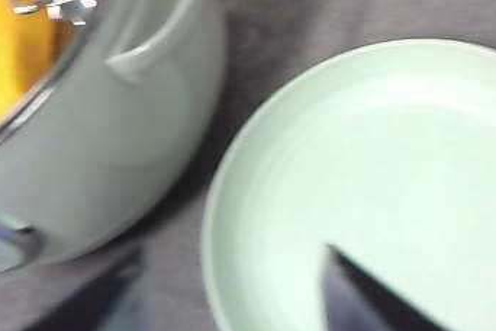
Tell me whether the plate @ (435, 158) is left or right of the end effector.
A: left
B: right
B
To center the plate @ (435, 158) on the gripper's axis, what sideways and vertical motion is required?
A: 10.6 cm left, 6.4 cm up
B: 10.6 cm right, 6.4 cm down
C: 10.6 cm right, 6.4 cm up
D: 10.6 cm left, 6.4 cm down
B
